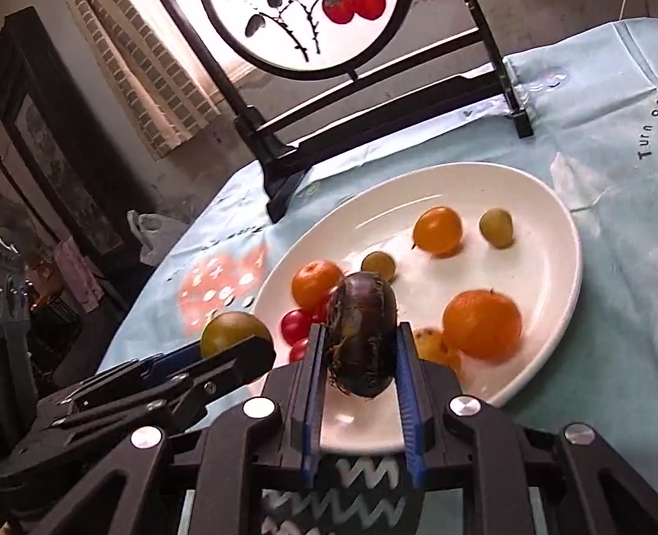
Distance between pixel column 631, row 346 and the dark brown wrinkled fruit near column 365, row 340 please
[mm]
153mm
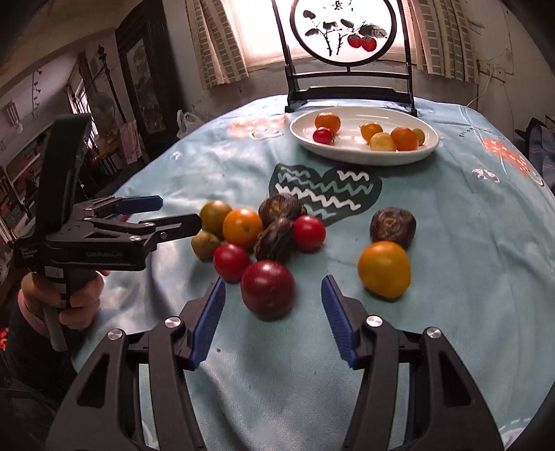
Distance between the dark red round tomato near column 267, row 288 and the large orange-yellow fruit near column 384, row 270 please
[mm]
77mm
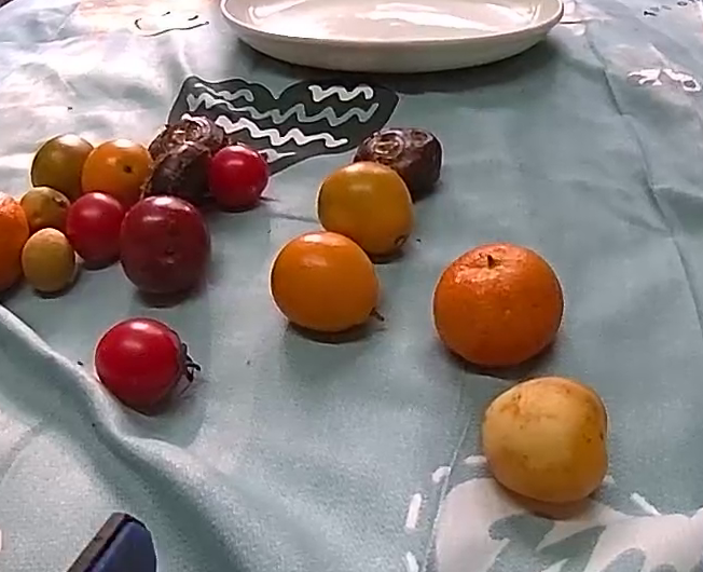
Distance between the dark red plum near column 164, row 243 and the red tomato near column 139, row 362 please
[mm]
57mm
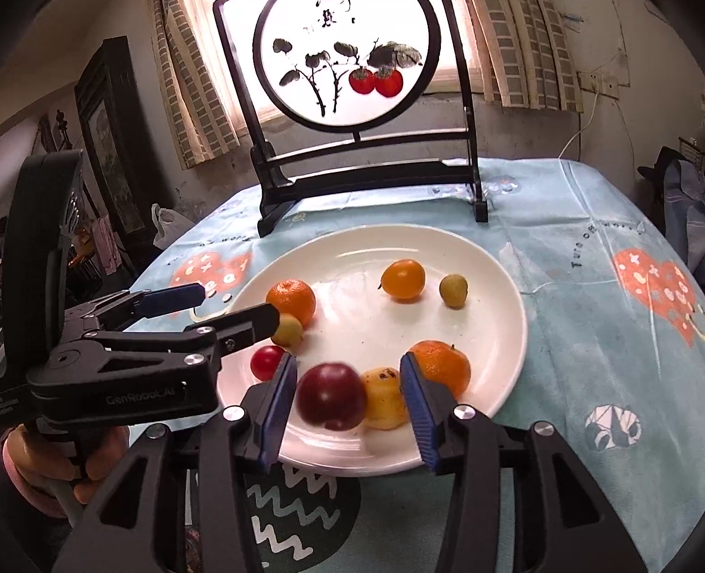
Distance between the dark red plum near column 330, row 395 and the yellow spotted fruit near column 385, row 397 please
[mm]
37mm
